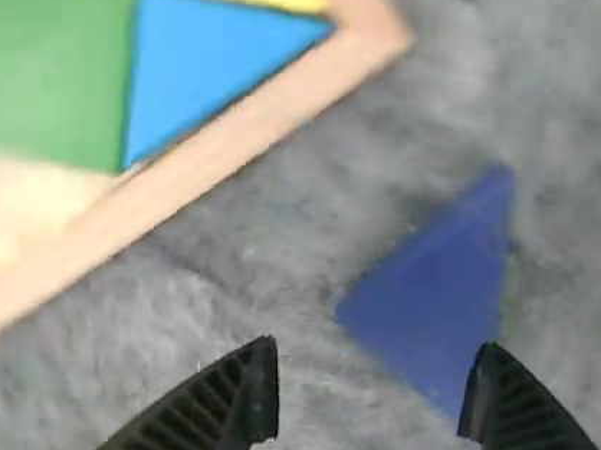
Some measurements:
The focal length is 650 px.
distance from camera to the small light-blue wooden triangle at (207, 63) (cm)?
12.6 centimeters.

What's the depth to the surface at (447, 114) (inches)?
5.4 inches.

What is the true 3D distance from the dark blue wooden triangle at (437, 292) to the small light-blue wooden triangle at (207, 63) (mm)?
68 millimeters.

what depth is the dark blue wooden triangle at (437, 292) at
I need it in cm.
14.2 centimeters.

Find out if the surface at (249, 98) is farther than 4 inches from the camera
Yes.

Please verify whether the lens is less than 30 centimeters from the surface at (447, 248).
Yes.

